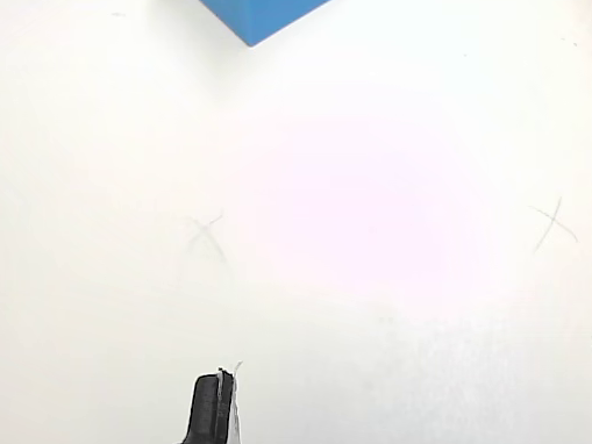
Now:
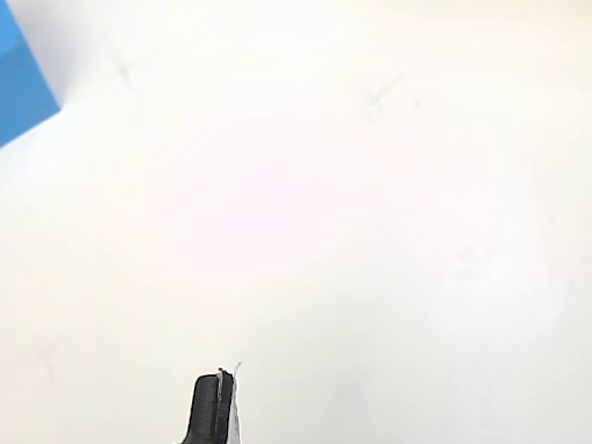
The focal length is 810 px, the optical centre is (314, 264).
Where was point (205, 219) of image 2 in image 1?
[48, 84]
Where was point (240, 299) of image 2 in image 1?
[82, 147]
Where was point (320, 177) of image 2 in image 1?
[157, 30]
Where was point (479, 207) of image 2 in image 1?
[319, 33]
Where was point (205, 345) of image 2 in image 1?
[50, 195]
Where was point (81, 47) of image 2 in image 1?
out of view
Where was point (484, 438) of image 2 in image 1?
[352, 247]
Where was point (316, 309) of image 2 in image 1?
[158, 144]
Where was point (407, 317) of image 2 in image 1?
[252, 138]
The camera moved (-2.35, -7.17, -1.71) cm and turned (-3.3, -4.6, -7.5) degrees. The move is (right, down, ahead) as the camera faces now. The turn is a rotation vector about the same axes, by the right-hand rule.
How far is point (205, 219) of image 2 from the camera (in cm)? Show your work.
In image 1: (48, 84)
Lens distortion: too large to triangulate
Depth by eye: about 27.5 cm
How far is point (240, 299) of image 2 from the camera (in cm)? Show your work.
In image 1: (82, 147)
Lens distortion: too large to triangulate
Depth by eye: about 26.6 cm
